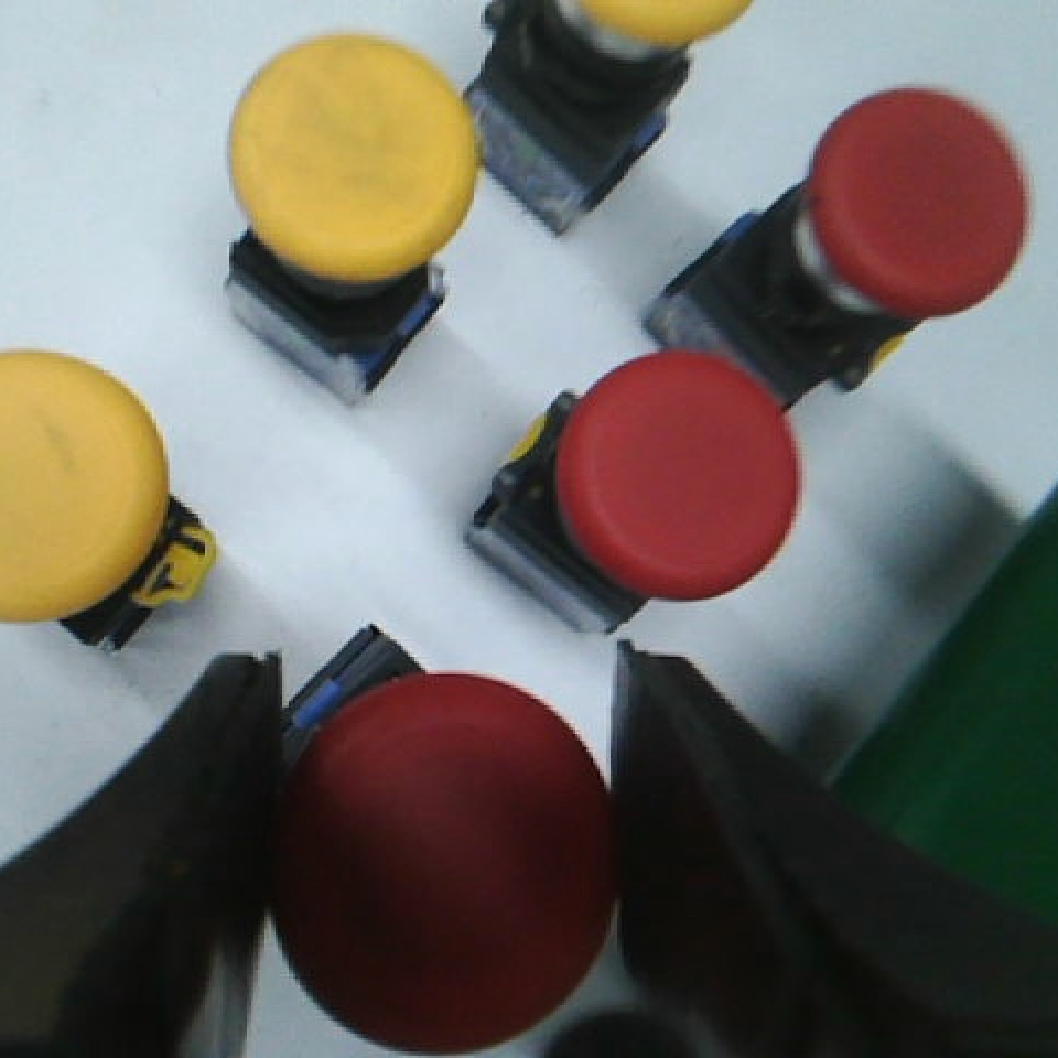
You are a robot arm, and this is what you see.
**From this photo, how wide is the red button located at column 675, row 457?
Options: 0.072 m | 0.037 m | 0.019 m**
0.037 m

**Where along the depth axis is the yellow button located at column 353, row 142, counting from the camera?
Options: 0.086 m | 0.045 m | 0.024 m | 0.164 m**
0.164 m

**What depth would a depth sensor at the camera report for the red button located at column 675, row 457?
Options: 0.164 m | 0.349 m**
0.164 m

